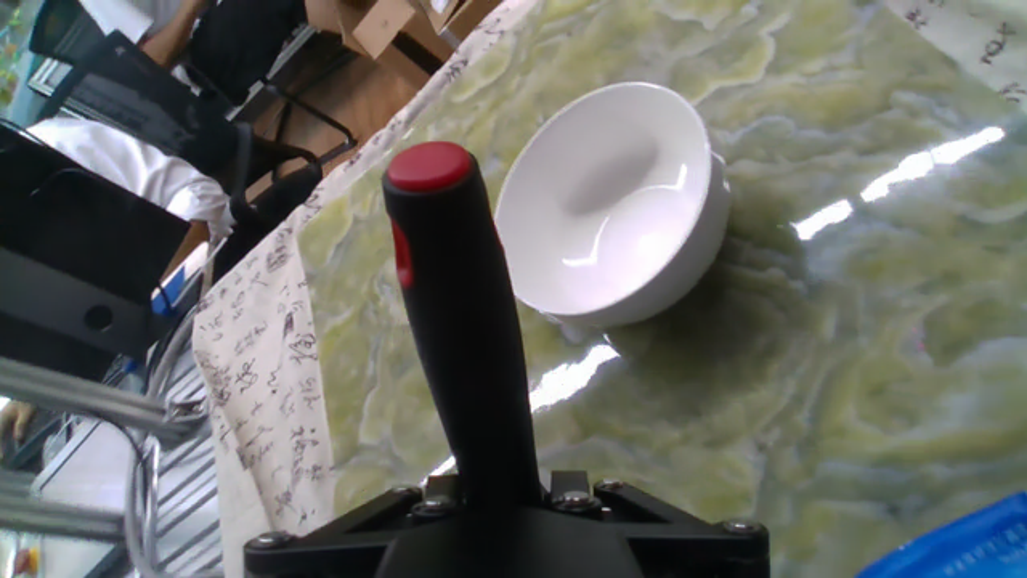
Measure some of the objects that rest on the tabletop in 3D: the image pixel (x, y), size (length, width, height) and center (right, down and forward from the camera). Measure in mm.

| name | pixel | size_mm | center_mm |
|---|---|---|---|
| white bowl | [613, 211] | [179, 169, 80] | [79, -52, 534] |

